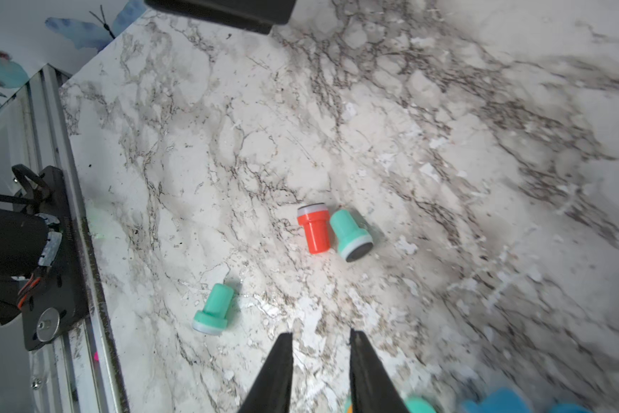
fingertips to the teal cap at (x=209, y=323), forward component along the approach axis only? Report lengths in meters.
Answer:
Approximately 0.067 meters.
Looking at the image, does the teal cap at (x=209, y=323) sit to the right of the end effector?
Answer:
no
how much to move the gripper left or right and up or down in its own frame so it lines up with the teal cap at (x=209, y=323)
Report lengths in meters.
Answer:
Left: 0.083 meters / down: 0.068 meters.
